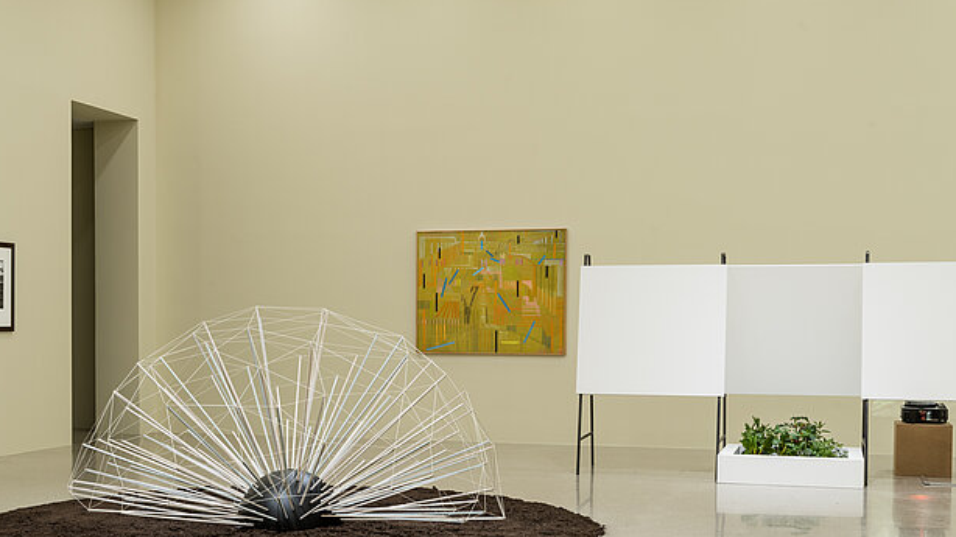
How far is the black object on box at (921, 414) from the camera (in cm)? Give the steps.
Edges: (900, 412), (948, 413)
Actual size ≈ 30.2 cm
Size in pixels = √((948 - 900)² + (413 - 412)²) = 48 px
Focal length ≈ 1280 px
Depth = focal length × actual size / size in pixels = 1280 × 30.2 / 48 = 805.3 cm
